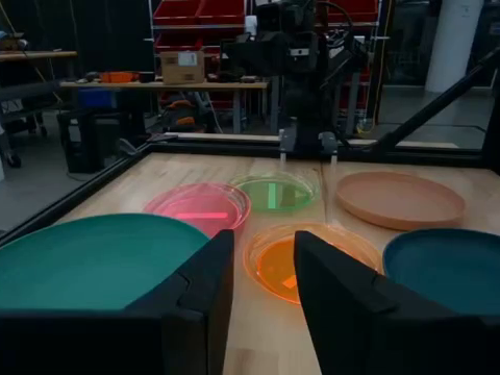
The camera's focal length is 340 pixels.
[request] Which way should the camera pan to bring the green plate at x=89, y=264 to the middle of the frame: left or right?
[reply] left
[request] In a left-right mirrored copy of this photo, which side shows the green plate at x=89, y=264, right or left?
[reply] right
